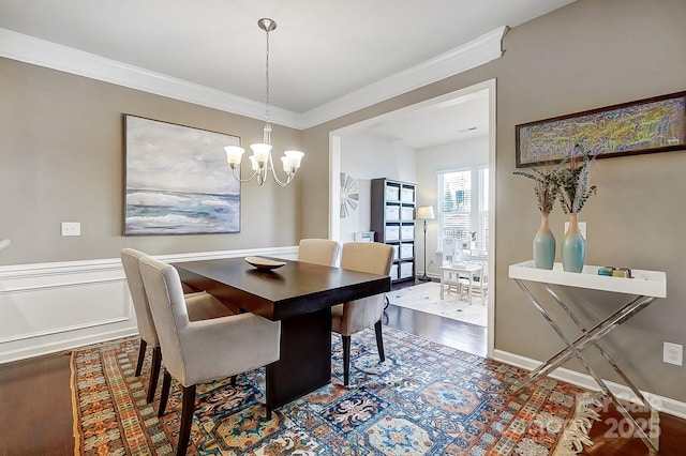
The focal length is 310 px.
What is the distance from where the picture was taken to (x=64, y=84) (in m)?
2.87

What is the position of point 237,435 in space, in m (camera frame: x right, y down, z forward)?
(-0.58, 1.13, 1.71)

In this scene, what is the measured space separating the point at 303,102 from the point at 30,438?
3.91 meters

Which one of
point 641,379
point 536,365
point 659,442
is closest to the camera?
point 659,442

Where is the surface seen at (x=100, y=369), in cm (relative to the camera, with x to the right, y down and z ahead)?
(-192, 113, 247)

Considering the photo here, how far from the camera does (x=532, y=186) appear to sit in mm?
2439

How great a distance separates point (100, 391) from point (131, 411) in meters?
0.44

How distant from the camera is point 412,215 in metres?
6.43

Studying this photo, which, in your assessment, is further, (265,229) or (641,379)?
(265,229)

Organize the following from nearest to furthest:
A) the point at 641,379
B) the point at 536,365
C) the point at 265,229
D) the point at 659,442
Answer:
the point at 659,442 → the point at 641,379 → the point at 536,365 → the point at 265,229

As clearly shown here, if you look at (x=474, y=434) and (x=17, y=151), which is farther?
(x=17, y=151)

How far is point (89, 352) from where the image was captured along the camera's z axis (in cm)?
279

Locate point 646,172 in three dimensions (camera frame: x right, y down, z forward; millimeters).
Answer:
(1927, -350, 1978)

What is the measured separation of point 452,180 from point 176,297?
5.88m

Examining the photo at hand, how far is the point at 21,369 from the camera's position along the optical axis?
2480 millimetres

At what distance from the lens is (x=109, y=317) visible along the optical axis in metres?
3.12

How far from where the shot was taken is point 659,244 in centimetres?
194

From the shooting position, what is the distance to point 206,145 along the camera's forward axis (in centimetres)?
371

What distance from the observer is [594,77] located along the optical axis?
217 centimetres

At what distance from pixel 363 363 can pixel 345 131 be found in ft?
9.34

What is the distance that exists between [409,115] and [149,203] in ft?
9.68

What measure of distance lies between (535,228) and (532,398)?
1210 mm

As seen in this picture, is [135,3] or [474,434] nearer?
[474,434]
